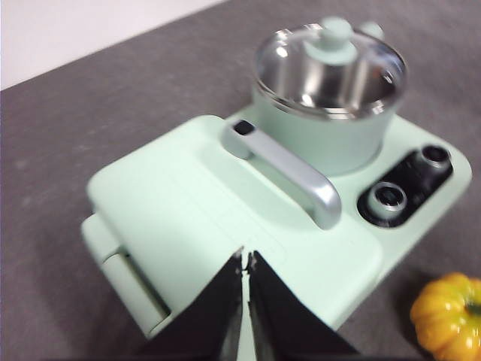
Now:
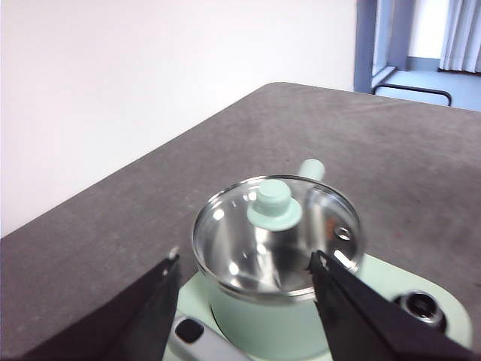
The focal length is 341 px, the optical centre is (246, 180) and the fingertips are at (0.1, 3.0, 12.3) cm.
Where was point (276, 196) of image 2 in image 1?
[339, 32]
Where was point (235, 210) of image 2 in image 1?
[294, 53]
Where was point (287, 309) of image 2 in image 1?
[325, 124]
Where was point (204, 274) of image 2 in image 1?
[261, 93]
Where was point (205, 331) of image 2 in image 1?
[257, 130]
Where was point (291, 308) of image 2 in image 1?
[328, 124]
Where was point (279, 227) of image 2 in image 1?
[332, 61]
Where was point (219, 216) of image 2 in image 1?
[281, 53]
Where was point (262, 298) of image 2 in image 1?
[308, 113]
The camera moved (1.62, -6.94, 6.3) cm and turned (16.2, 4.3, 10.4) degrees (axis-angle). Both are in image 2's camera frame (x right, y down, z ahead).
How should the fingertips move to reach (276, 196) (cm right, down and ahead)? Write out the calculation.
In image 1: (339, 32)
Lens distortion: small
Without the rotation = (339, 32) rotated by (-16.2, -4.3, -10.4) degrees = (289, 127)
Shift in y = 127 − 196 = -69 px
Pixels from centre = 127 − 180 = -53 px
Depth = (focal length × move down − pixels from centre × move ahead) ÷ shift = (341 × (-6.94) − (-53) × 6.3) ÷ (-69) = (-2366.54 − (-333.9)) ÷ (-69) = -2032.64 ÷ (-69) = 29.5 cm
Right of the camera = (x − centre x) × depth ÷ focal length = (276 − 246) × 29.5 ÷ 341 = 2.6 cm
Down from the camera = (y − centre y) × depth ÷ focal length = (196 − 180) × 29.5 ÷ 341 = 1.4 cm
From the fingertips = (right, down, depth) − fingertips = (2.6, 1.4, 29.5) − (0.1, 3.0, 12.3) = (2.5, -1.6, 17.2) cm
Between the fingers? no
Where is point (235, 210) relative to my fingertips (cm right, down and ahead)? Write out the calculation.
In image 1: (294, 53)
Lens distortion: small
Without the rotation = (294, 53) rotated by (-16.2, -4.3, -10.4) degrees = (252, 151)
Shift in y = 151 − 210 = -59 px
Pixels from centre = 151 − 180 = -29 px
Depth = (focal length × move down − pixels from centre × move ahead) ÷ shift = (341 × (-6.94) − (-29) × 6.3) ÷ (-59) = (-2366.54 − (-182.7)) ÷ (-59) = -2183.84 ÷ (-59) = 37.0 cm
Right of the camera = (x − centre x) × depth ÷ focal length = (235 − 246) × 37.0 ÷ 341 = -1.2 cm
Down from the camera = (y − centre y) × depth ÷ focal length = (210 − 180) × 37.0 ÷ 341 = 3.3 cm
From the fingertips = (right, down, depth) − fingertips = (-1.2, 3.3, 37.0) − (0.1, 3.0, 12.3) = (-1.3, 0.3, 24.7) cm
Between the fingers? no
